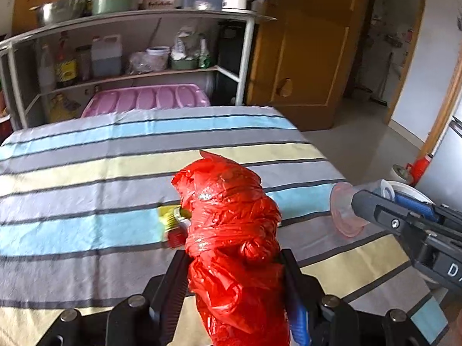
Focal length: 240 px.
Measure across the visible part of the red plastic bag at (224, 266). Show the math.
Physical size: about 3.7 cm
Endpoints: (188, 273), (274, 258)
Apparent size = sqrt((274 - 188)^2 + (273 - 258)^2) = 87 px
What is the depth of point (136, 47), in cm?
102.8
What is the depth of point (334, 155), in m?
1.414
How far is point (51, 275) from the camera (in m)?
0.160
